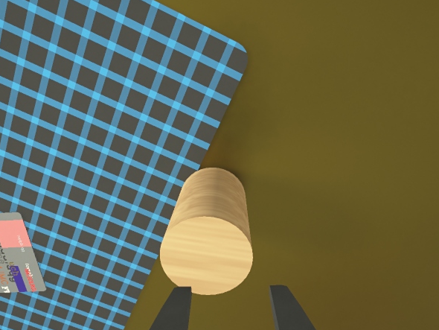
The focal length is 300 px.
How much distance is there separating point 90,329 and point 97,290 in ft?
0.17

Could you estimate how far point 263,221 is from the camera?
256 mm

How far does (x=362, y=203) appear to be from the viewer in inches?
9.76

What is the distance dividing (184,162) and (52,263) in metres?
0.16

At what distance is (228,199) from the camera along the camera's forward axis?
7.51 inches

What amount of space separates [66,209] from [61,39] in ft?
0.45

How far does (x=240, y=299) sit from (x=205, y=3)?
25.5cm

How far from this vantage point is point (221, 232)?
166 mm

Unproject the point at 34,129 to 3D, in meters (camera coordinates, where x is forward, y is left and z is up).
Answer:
(0.233, 0.146, 0.028)

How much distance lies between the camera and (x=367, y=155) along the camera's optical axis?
0.23 metres

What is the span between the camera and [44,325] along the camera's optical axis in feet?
0.99

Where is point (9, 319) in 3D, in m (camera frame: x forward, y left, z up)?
(0.299, 0.214, -0.158)

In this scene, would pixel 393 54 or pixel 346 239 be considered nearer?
pixel 393 54

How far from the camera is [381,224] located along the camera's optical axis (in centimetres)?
25.4

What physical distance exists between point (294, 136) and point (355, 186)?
0.220ft

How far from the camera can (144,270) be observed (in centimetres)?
27.4

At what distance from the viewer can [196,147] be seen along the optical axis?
23.4cm

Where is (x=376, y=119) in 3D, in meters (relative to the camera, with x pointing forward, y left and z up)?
(0.225, -0.118, 0.034)

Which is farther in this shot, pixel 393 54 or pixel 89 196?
pixel 89 196

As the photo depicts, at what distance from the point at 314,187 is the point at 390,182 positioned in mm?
61
